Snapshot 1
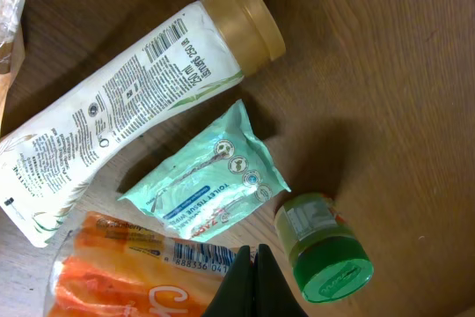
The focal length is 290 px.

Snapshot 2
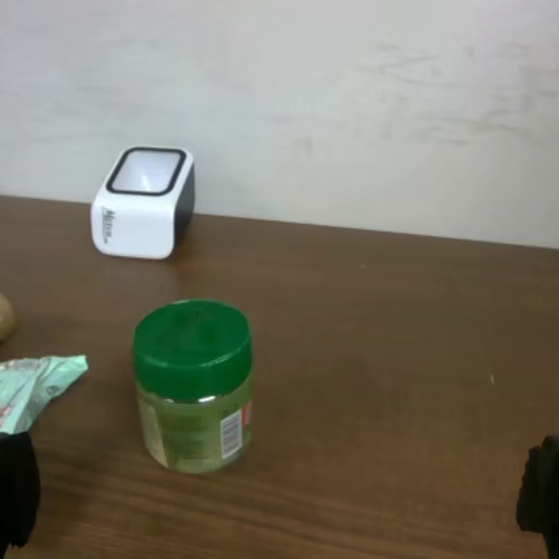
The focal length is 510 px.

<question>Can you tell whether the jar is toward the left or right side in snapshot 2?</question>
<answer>Left</answer>
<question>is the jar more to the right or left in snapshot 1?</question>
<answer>Right</answer>
